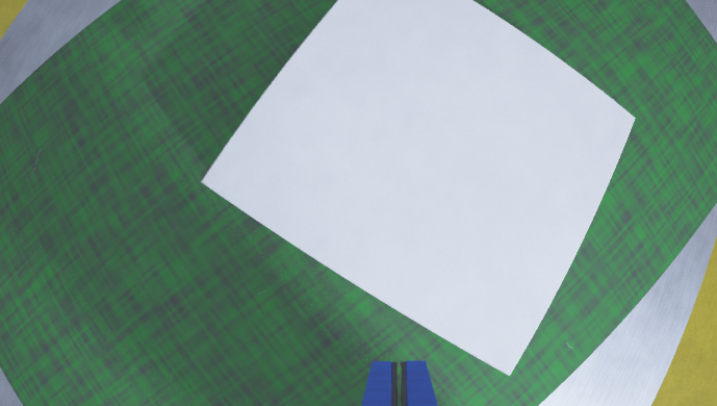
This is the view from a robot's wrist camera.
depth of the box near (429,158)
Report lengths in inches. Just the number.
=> 8.2
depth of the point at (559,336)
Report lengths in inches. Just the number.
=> 10.6
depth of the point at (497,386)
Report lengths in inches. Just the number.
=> 10.4
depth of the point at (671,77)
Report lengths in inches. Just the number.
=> 12.0
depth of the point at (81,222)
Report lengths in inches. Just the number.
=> 10.3
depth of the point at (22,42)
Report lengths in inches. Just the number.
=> 10.9
